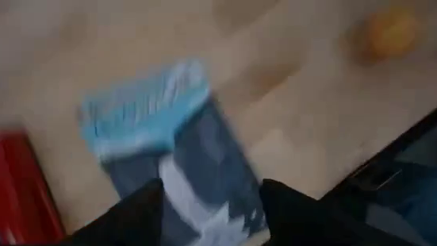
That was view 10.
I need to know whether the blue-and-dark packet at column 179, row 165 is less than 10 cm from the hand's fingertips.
Nope.
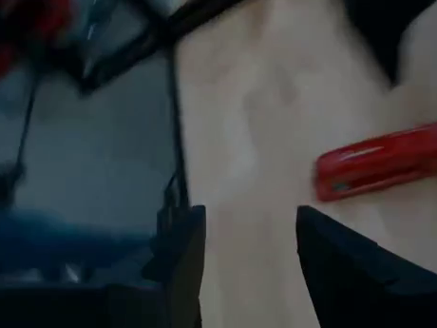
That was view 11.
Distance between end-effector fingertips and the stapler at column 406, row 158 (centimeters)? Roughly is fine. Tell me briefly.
The stapler at column 406, row 158 is 27 cm away.
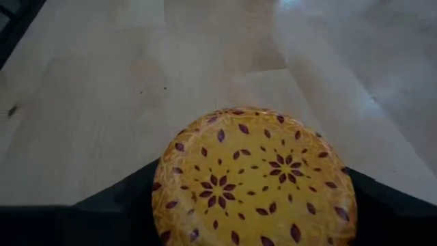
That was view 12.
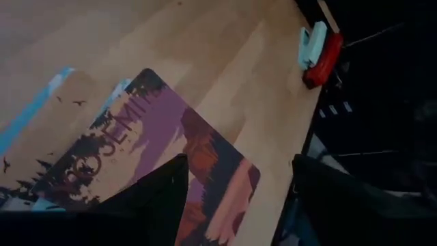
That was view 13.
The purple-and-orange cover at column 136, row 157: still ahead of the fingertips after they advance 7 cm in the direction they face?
Yep.
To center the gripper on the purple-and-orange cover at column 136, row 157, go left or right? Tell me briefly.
The purple-and-orange cover at column 136, row 157? left.
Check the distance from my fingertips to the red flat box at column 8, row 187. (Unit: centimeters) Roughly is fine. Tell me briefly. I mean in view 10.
It measures 25 cm.
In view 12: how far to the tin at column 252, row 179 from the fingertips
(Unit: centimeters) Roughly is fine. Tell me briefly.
That's about 4 cm.
